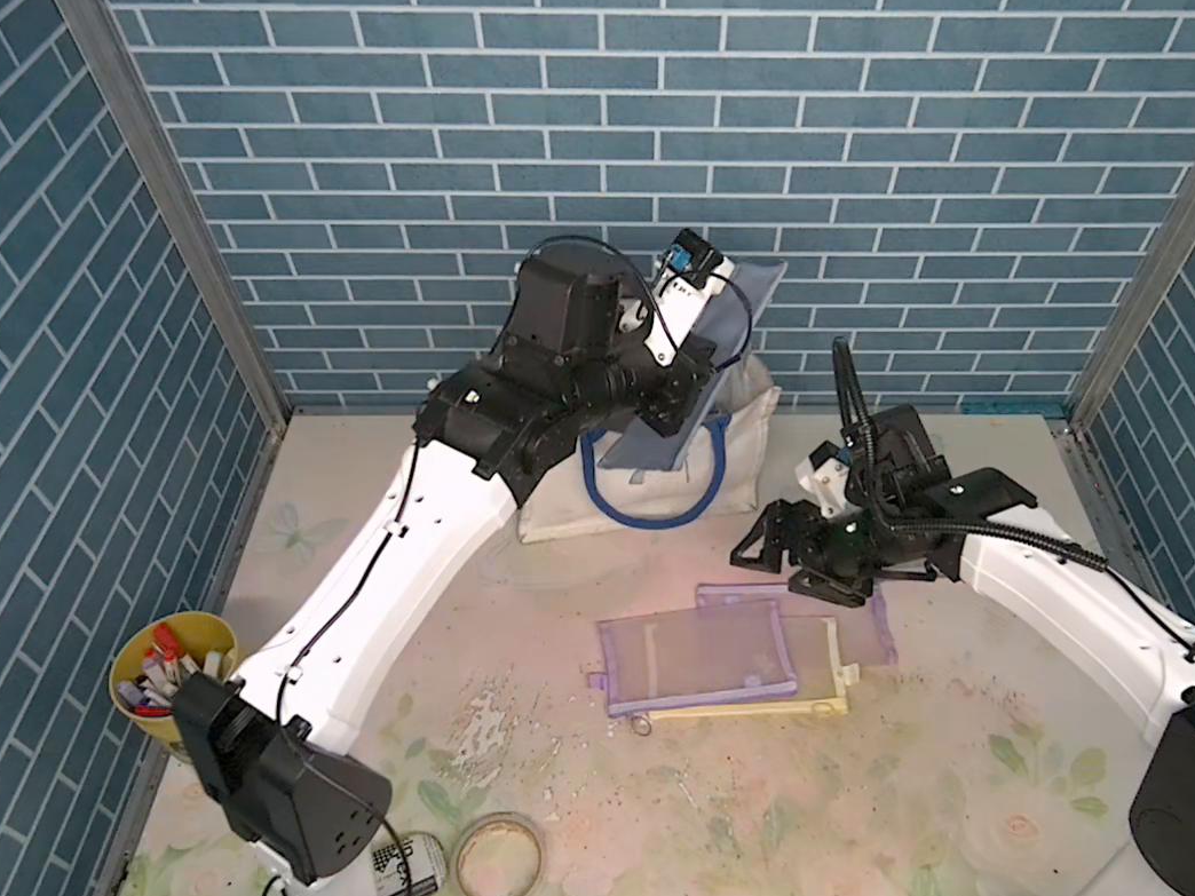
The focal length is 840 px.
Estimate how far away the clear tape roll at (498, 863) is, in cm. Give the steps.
Real span ≈ 9.3 cm
Opposite edges: (451, 863), (545, 863)
Span in pixels = 545 - 451 = 94 px
Depth = focal length · real span / span in pixels = 840 · 9.3 / 94 = 83.1 cm
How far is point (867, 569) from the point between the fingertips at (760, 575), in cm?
13.7
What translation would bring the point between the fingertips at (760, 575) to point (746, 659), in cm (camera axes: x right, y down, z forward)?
0.0, 11.0, 12.1
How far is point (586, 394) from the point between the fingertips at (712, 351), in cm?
18.1
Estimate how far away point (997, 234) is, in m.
1.04
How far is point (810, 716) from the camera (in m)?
0.93
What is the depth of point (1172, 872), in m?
0.49
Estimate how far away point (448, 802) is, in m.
0.88
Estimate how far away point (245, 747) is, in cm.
49.8
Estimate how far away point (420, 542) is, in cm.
48.4
